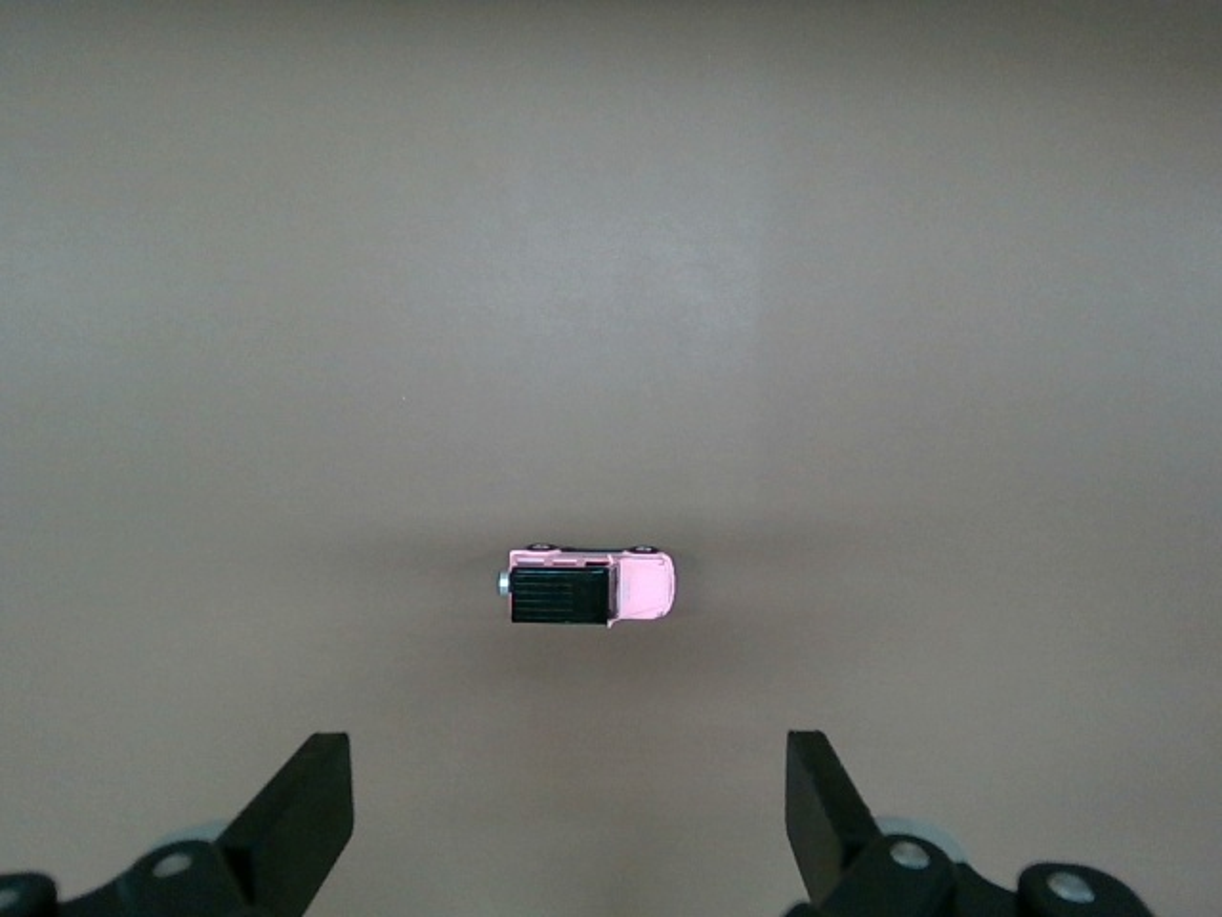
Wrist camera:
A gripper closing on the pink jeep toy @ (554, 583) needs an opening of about 5.4 cm.
